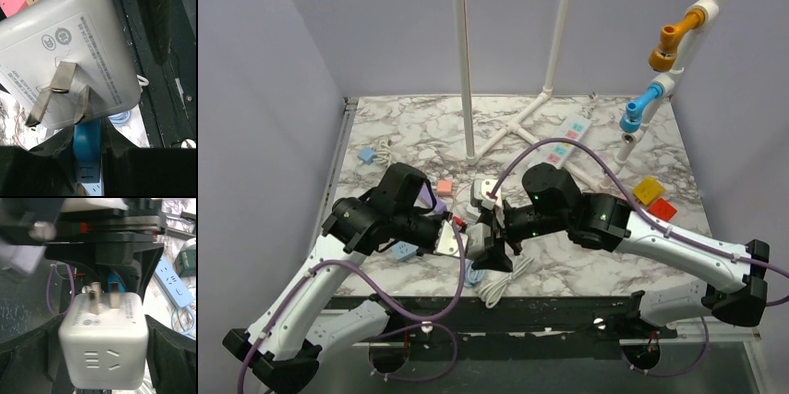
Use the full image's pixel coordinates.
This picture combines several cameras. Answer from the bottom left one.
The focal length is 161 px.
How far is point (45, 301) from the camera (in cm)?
47.2
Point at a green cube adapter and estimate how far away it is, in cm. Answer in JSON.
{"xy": [192, 261], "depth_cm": 39.4}
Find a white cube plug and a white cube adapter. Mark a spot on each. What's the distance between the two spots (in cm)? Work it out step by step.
White cube plug: pixel (104, 345), depth ~ 9.7 cm
White cube adapter: pixel (104, 336), depth ~ 9.6 cm
Difference across the image ~ 0.5 cm
Depth difference = 9.7 - 9.6 = 0.1 cm
Distance = sqrt(difference across the image**2 + depth difference**2) = sqrt(0.5**2 + 0.1**2) = 0.5 cm
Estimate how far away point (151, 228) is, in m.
0.082
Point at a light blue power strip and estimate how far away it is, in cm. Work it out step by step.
Position in the image: (174, 286)
Edge pixels: (163, 289), (179, 277)
Size in the image = sqrt((179 - 163)**2 + (289 - 277)**2) = 20 px
Real size ~ 4.9 cm
Depth = focal length * real size / size in the image = 161 * 4.9 / 20 = 39.4 cm
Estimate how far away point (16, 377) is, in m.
0.070
